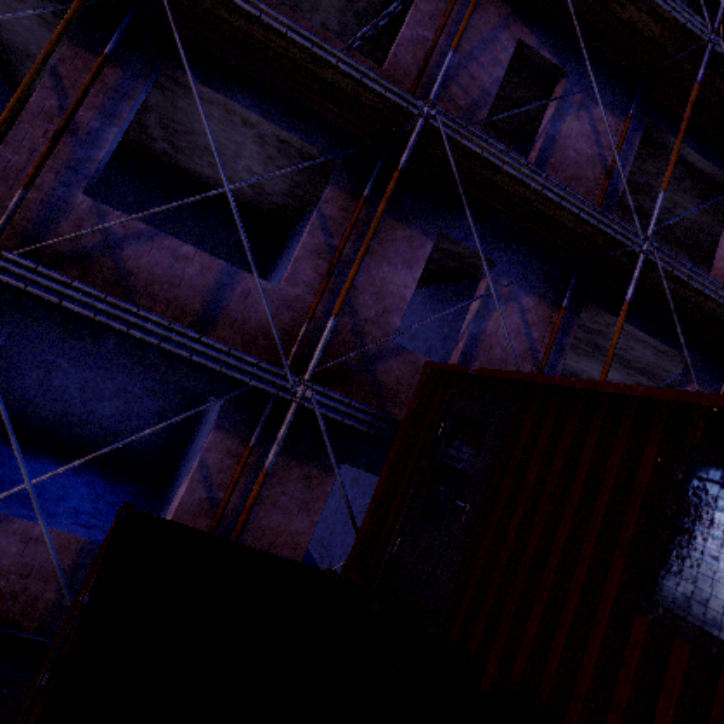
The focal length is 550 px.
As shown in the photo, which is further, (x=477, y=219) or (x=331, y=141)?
(x=477, y=219)

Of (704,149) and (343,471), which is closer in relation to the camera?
(704,149)

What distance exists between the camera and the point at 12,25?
9.64 metres

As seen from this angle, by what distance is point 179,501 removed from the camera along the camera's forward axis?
315 inches

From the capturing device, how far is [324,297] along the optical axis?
845 cm

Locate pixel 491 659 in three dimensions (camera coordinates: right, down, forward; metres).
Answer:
(0.88, 1.96, 4.00)

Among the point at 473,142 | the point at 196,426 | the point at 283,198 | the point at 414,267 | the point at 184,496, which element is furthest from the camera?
the point at 196,426

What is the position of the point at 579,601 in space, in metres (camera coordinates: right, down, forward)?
(1.31, 1.41, 3.49)

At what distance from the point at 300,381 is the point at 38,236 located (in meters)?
4.01

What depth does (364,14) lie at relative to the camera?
11.3 meters

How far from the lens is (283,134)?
824cm

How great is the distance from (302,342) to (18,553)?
4363 mm

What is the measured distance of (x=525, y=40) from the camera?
30.4 feet

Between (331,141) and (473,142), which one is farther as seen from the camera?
(331,141)

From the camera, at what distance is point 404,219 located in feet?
28.7

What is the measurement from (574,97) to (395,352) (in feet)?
19.5

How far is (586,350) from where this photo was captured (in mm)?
15109

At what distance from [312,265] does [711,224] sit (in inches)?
448

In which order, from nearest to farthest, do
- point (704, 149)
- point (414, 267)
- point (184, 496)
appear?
point (184, 496) < point (414, 267) < point (704, 149)

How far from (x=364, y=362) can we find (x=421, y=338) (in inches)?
233

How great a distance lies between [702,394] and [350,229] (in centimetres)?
593

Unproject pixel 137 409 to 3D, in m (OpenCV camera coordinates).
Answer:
(-5.90, 1.14, 15.30)

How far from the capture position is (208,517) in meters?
8.14
